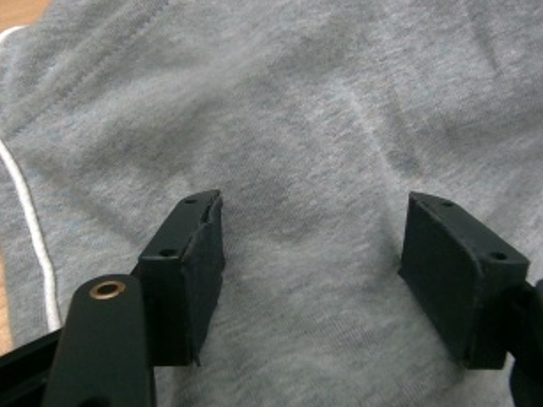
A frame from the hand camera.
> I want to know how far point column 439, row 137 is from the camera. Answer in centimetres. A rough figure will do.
It's about 12 centimetres away.
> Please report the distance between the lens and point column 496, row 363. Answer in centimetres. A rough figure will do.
Roughly 7 centimetres from the viewpoint.
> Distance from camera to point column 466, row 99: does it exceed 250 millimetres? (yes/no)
No.
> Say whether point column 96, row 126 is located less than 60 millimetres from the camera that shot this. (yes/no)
No.
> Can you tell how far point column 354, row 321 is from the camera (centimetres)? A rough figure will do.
About 9 centimetres.
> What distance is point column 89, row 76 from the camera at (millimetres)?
Maybe 134 millimetres.
